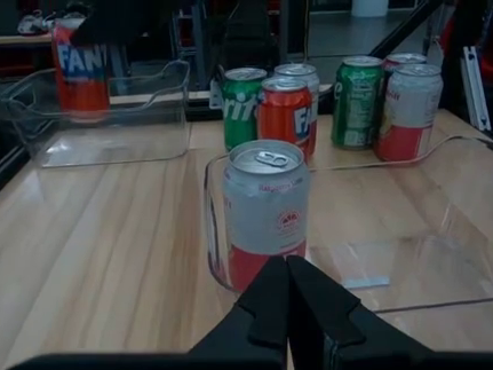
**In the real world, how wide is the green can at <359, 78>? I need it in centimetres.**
5.7 cm

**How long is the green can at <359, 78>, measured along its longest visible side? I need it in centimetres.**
12.8 cm

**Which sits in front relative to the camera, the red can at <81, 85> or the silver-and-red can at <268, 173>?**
the silver-and-red can

